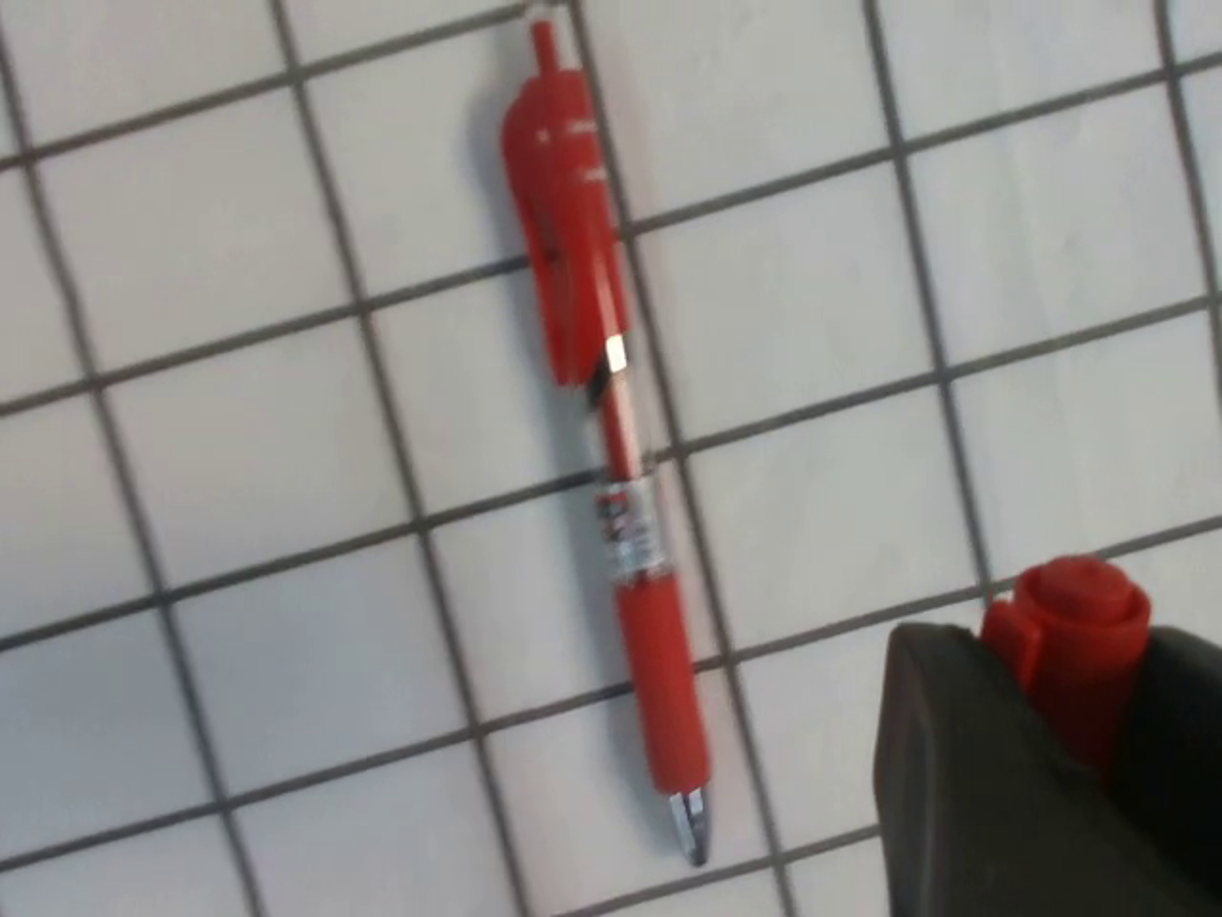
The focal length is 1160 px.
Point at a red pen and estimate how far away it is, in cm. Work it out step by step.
Position in the image: (548, 134)
Endpoints: (537, 77), (689, 859)
Size in the image = √((689 - 537)² + (859 - 77)²) = 797 px
Actual size ≈ 14.6 cm
Depth = focal length × actual size / size in the image = 1160 × 14.6 / 797 = 21.2 cm
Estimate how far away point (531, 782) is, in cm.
22.5
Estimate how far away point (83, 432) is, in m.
0.22
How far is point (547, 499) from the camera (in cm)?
21.9
